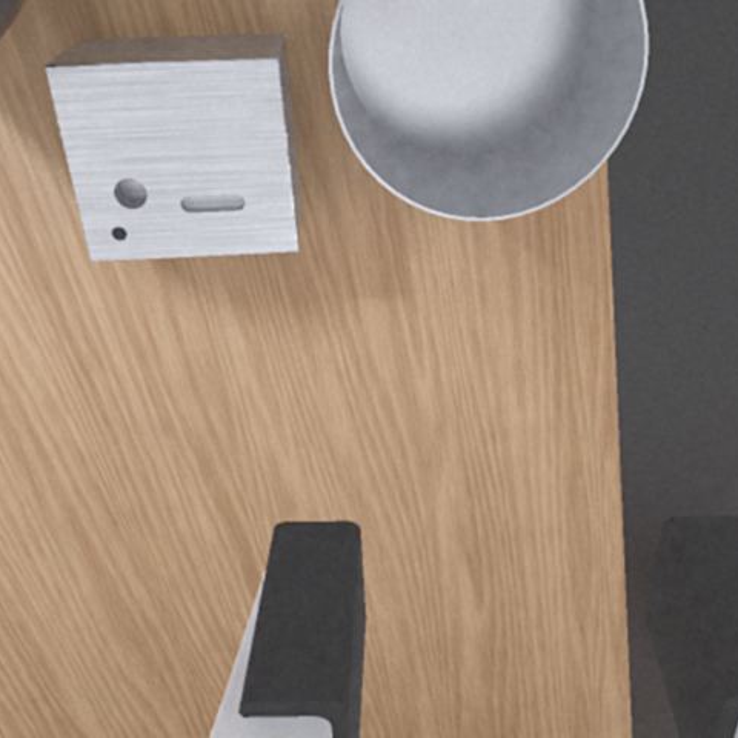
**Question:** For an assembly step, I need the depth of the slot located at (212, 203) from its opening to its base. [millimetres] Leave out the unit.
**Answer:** 5

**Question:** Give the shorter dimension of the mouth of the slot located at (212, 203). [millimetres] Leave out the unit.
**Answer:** 7

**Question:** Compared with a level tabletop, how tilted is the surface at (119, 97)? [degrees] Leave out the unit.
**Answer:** 0

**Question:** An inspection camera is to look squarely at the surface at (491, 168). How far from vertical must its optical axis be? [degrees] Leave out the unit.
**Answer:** 86

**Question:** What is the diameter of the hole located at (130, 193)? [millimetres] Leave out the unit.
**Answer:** 13

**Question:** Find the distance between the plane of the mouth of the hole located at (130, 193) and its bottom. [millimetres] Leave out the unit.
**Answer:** 11

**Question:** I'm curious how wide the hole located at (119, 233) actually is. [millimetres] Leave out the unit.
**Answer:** 6

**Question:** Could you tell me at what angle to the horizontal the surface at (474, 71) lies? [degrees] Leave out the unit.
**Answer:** 0

